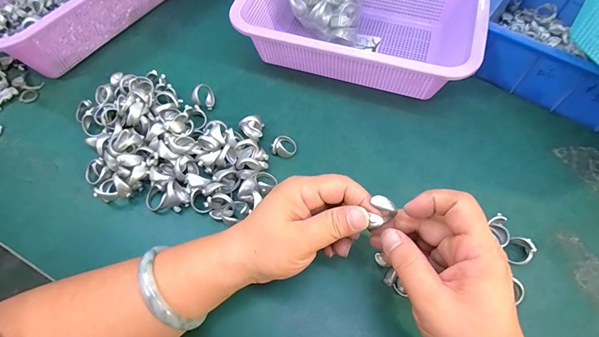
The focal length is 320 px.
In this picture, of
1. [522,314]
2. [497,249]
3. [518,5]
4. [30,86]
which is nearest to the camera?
[497,249]

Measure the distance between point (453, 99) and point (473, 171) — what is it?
3.71 inches

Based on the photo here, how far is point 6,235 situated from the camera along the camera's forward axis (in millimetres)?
308

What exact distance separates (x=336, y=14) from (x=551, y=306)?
0.374 meters

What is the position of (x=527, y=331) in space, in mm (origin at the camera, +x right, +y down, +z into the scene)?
(190, 136, 270)

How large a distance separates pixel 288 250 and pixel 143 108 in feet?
0.756

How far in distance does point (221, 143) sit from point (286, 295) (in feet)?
0.530

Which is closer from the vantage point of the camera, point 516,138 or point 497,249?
point 497,249

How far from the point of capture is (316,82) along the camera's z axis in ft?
1.319

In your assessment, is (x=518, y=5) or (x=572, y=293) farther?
(x=518, y=5)

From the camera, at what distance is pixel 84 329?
0.216m

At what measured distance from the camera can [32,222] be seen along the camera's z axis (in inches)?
12.40

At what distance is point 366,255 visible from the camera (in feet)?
0.967

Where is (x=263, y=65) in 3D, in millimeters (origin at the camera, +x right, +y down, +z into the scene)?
(-46, -131, 414)

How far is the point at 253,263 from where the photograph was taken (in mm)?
225

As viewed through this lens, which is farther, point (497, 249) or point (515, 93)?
point (515, 93)

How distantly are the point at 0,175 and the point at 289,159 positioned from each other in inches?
11.86

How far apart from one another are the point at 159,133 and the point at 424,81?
0.280 metres

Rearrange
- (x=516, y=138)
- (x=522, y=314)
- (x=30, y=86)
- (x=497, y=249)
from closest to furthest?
(x=497, y=249) < (x=522, y=314) < (x=516, y=138) < (x=30, y=86)

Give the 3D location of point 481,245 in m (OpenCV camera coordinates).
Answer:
(0.109, 0.046, 0.195)

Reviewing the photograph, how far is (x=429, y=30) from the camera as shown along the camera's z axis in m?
0.442

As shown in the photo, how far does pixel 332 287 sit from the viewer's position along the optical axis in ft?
0.931

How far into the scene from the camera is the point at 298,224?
226 mm
